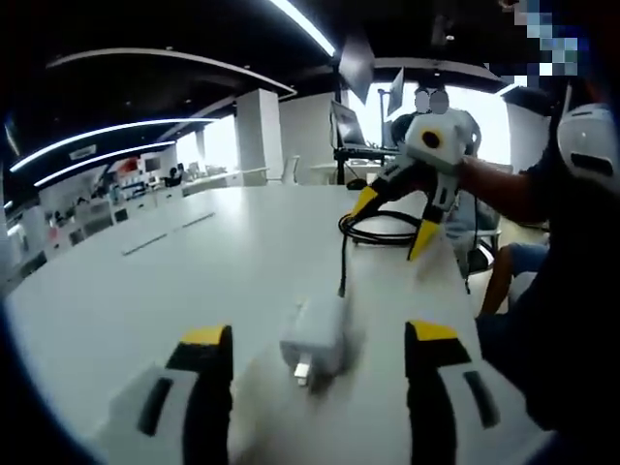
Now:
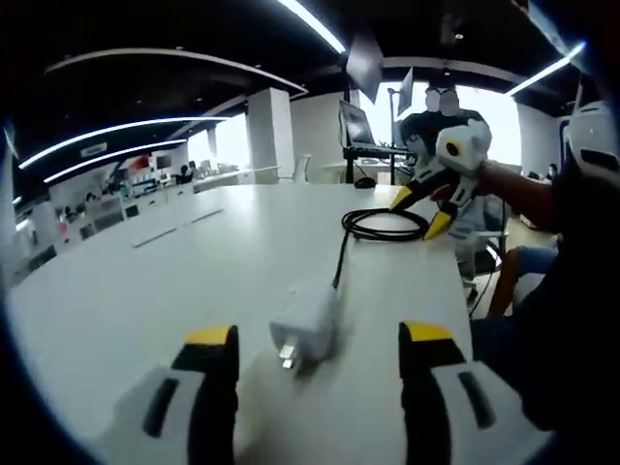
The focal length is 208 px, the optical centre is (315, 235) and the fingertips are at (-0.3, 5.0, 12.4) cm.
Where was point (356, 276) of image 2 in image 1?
[360, 282]
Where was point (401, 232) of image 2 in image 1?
[400, 235]
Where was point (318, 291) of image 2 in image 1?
[326, 303]
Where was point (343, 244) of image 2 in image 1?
[343, 249]
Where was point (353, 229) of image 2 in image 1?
[350, 232]
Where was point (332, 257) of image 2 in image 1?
[333, 262]
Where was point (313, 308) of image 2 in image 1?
[324, 323]
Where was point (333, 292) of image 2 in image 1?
[341, 302]
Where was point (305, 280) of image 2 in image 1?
[308, 288]
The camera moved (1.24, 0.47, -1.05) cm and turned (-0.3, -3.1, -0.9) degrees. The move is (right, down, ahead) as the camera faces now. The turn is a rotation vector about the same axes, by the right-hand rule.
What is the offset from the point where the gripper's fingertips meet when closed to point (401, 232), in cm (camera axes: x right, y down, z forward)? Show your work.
Match in image 1: (400, 235)
Lens distortion: small
With the camera's turn undone = (400, 235) rotated by (0.3, 3.1, 0.9) degrees = (413, 235)
Shift in x = 413 - 401 = 12 px
Pixels from centre = 413 - 315 = 98 px
Depth = (focal length × move right - pixels from centre × move ahead) / shift = (208 × 1.24 - 98 × (-1.05)) / 12 = (257.92 - (-102.9)) / 12 = 360.82 / 12 = 30.1 cm
Right of the camera ≈ 13.3 cm
Down from the camera ≈ -0.5 cm
From the fingertips = (right, down, depth) - fingertips = (13.3, -0.5, 30.1) - (-0.3, 5.0, 12.4) = (13.6, -5.5, 17.7) cm
If I closed now, would that point be between the fingertips? no
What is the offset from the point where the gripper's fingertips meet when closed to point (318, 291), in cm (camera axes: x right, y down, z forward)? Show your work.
Match in image 1: (326, 303)
Lens distortion: small
With the camera's turn undone = (326, 303) rotated by (0.3, 3.1, 0.9) degrees = (336, 302)
Shift in x = 336 - 318 = 18 px
Pixels from centre = 336 - 315 = 21 px
Depth = (focal length × move right - pixels from centre × move ahead) / shift = (208 × 1.24 - 21 × (-1.05)) / 18 = (257.92 - (-22.05)) / 18 = 279.97 / 18 = 15.6 cm
Right of the camera = (x - centre x) × depth / focal length = (318 - 315) × 15.6 / 208 = 0.2 cm
Down from the camera = (y - centre y) × depth / focal length = (291 - 235) × 15.6 / 208 = 4.2 cm
From the fingertips = (right, down, depth) - fingertips = (0.2, 4.2, 15.6) - (-0.3, 5.0, 12.4) = (0.5, -0.8, 3.2) cm
If I closed now, would that point be between the fingertips? no
